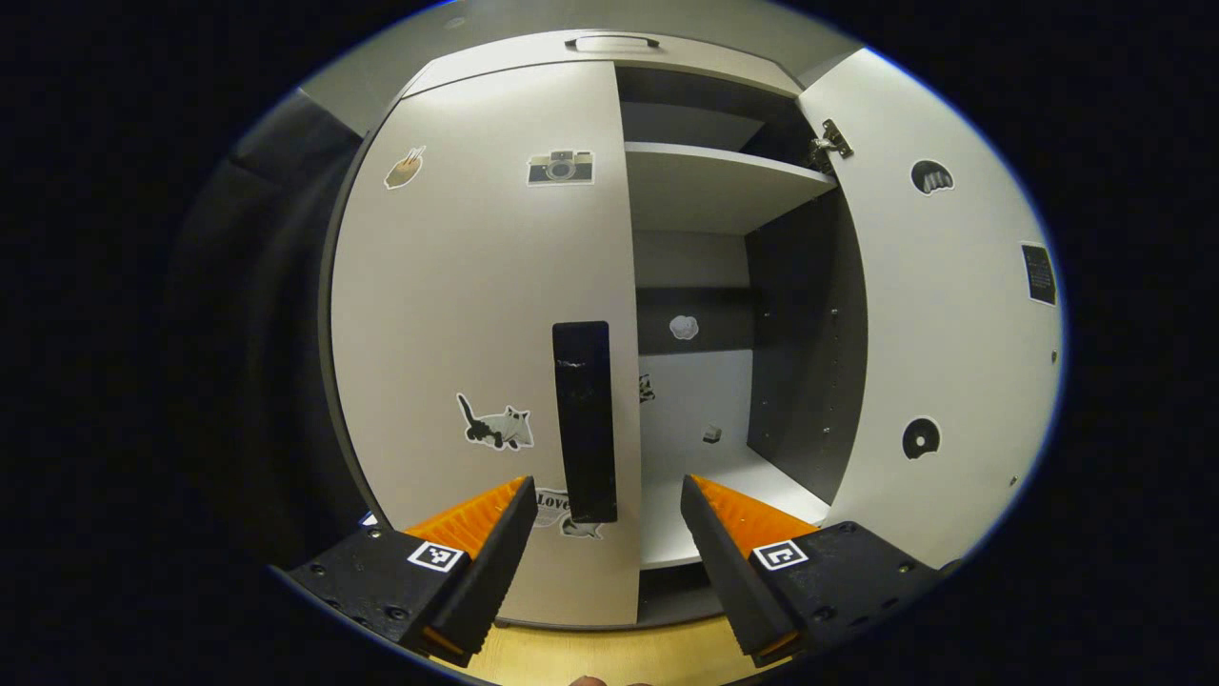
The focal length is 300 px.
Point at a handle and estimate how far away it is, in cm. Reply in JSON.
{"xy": [582, 336], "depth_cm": 14.8}
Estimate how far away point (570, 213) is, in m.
0.175
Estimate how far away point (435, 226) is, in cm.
17.0
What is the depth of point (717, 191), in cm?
28.0
